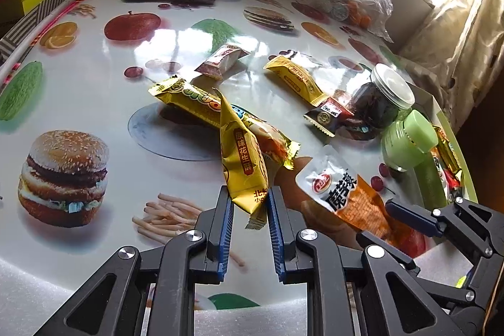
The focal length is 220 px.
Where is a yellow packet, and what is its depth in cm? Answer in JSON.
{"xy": [244, 167], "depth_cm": 11.1}
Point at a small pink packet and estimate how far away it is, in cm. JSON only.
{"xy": [226, 55], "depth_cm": 22.1}
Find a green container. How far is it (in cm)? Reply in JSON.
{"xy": [407, 141], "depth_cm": 19.5}
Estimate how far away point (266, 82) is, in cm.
24.3
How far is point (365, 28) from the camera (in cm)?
47.8
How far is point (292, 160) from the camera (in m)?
0.174
